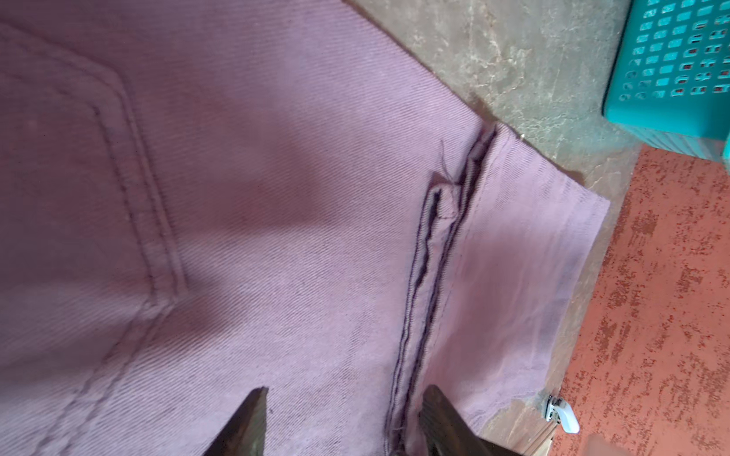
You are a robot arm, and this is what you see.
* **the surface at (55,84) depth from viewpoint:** 7.1cm
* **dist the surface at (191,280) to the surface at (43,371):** 4.6cm
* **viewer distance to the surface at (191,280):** 10.5cm
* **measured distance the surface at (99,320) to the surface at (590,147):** 46.2cm
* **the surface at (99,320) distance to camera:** 8.9cm
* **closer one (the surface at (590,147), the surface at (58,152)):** The surface at (58,152)
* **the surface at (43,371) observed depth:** 8.2cm
